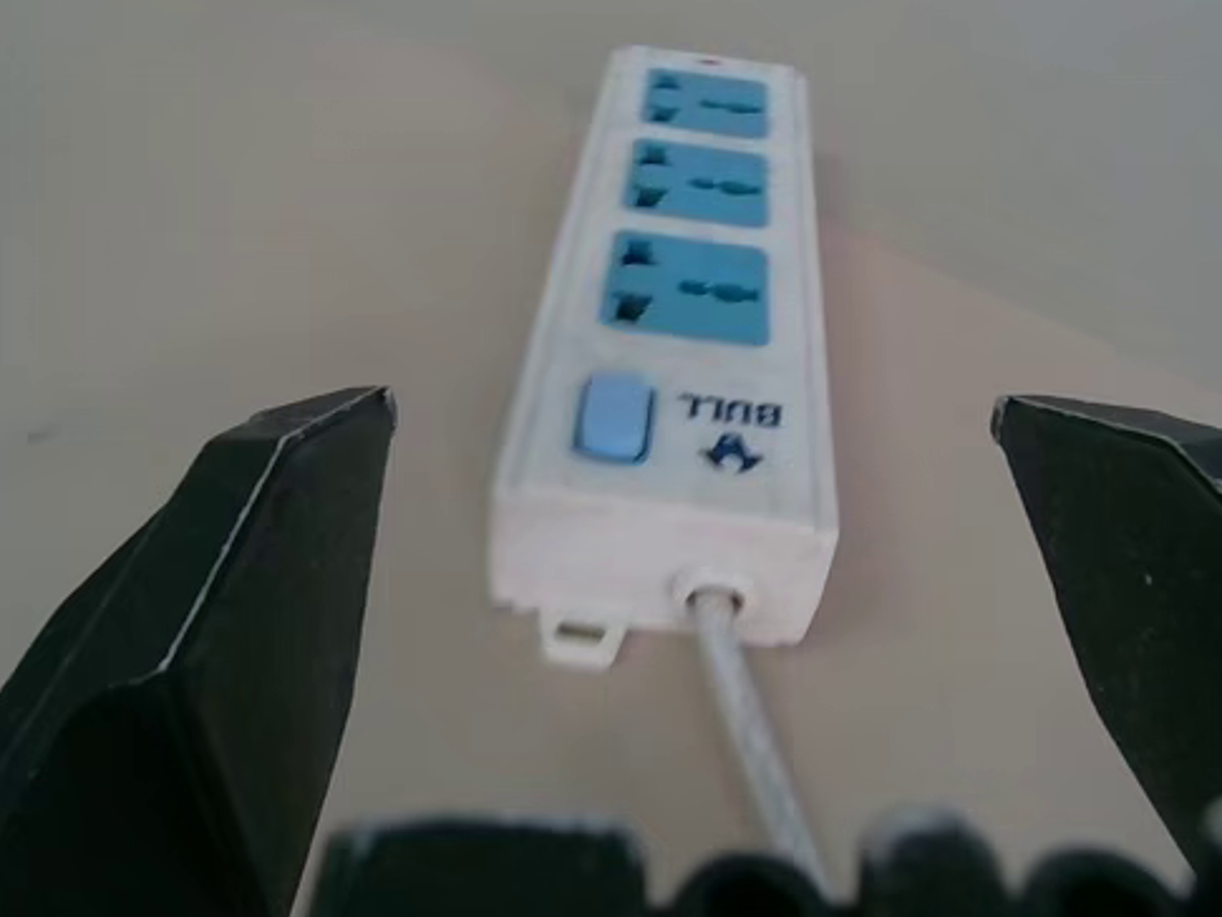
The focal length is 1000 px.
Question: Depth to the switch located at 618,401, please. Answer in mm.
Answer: Roughly 186 millimetres from the viewpoint.

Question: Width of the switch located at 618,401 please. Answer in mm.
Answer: 13 millimetres

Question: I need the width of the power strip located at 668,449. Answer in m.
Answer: Approximately 0.061 metres.

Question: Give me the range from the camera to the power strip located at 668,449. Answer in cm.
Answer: 18.2 centimetres or so.

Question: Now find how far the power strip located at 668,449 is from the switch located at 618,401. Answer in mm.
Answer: About 13 millimetres apart.

